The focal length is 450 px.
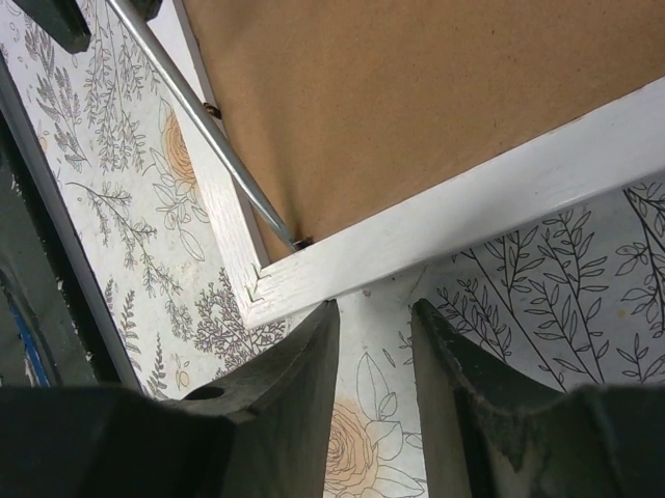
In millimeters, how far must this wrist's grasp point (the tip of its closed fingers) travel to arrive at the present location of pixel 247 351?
78

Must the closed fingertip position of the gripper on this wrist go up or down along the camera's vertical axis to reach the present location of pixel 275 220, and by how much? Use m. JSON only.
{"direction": "up", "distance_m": 0.029}

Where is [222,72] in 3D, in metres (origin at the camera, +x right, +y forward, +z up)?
(-0.040, 0.171, 0.066)

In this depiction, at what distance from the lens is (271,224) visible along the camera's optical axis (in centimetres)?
15.1

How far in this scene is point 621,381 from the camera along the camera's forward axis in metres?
0.12

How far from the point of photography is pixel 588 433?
30mm

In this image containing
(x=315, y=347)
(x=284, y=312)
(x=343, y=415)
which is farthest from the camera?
(x=343, y=415)

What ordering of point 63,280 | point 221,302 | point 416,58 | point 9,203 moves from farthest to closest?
point 9,203 → point 63,280 → point 221,302 → point 416,58

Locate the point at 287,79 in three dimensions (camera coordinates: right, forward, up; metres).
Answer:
(-0.015, 0.154, 0.057)

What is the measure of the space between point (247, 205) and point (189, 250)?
0.07 m

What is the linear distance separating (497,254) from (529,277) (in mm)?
12

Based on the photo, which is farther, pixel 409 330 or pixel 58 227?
pixel 58 227

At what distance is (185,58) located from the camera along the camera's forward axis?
0.18 m

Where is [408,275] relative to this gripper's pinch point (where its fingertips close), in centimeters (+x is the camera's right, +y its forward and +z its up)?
(1.2, 0.4, 1.1)

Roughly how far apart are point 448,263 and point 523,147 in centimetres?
4.8

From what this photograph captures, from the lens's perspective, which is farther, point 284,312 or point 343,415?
point 343,415

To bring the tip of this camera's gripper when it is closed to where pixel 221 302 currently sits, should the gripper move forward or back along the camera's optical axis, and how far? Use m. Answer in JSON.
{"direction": "forward", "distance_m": 0.061}

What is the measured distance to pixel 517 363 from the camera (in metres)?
0.13

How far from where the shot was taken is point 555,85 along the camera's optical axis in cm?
10.6

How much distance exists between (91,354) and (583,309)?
27.2 cm

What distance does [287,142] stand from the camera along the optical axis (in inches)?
6.11

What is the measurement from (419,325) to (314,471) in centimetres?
4.5

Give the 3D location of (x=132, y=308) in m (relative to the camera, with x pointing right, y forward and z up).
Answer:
(-0.106, 0.251, -0.032)

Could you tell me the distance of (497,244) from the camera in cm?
13.4

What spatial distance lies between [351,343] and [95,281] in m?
0.18

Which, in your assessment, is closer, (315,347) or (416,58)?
(315,347)

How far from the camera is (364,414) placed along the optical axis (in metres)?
0.17
